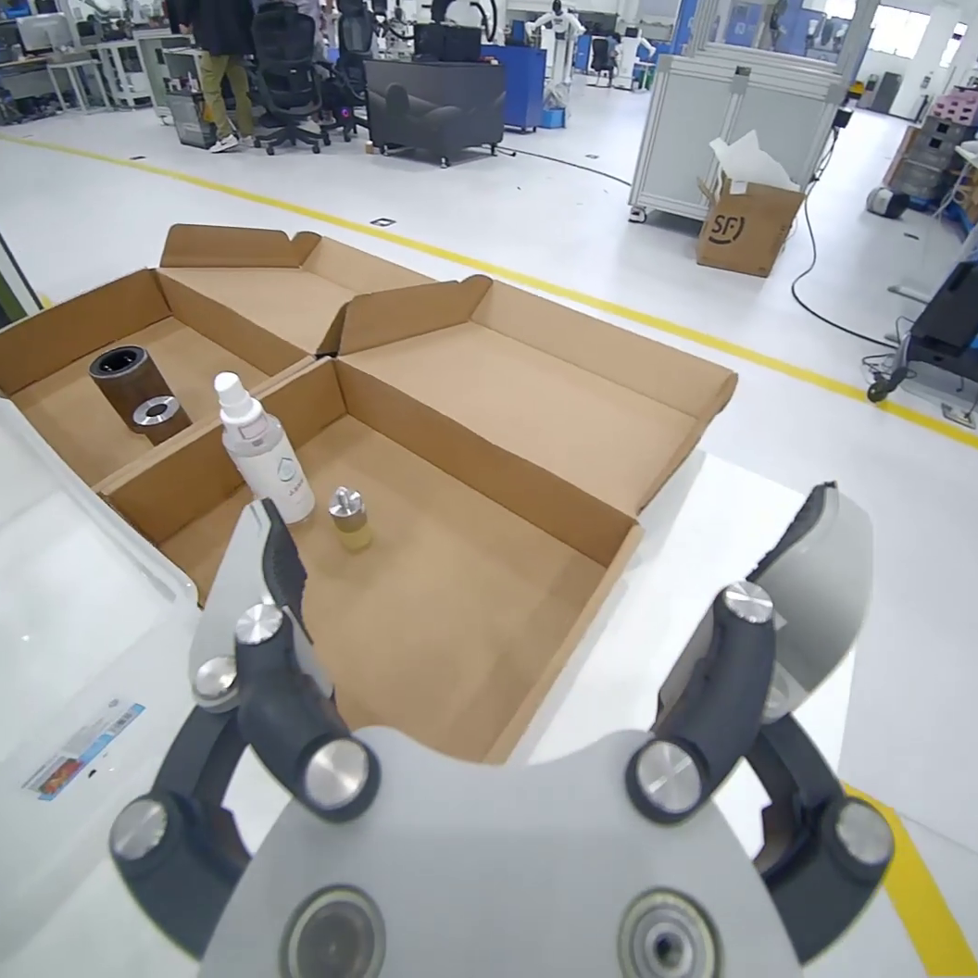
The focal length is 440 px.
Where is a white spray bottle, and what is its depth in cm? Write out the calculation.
Position in the image: (260, 454)
Edge pixels: (232, 461), (286, 434)
Apparent size = sqrt((286 - 232)^2 + (461 - 434)^2) = 60 px
Actual size ≈ 4.1 cm
Distance = focal length * actual size / apparent size = 440 * 4.1 / 60 = 30.1 cm
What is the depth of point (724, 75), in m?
1.773
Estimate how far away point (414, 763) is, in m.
0.059
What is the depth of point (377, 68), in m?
2.732
